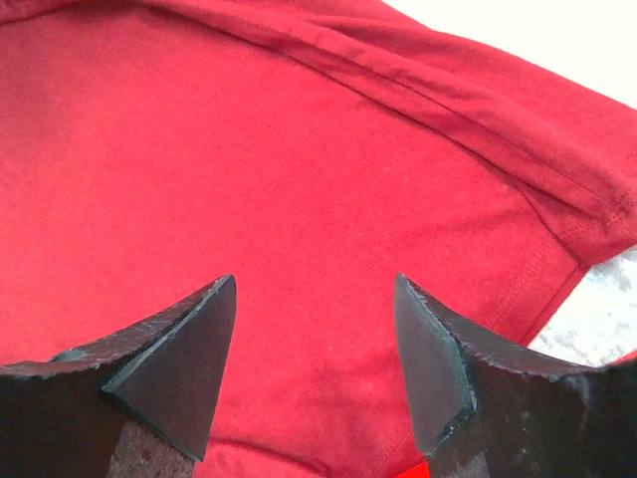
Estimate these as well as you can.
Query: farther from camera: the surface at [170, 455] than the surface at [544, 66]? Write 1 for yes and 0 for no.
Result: 0
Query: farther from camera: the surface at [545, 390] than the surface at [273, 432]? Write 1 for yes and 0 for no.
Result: 0
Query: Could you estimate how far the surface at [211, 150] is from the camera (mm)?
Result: 285 mm
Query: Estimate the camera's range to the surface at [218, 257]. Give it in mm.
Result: 281 mm
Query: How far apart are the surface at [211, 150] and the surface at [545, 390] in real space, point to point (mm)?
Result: 276 mm
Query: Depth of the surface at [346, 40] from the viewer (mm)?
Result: 265 mm
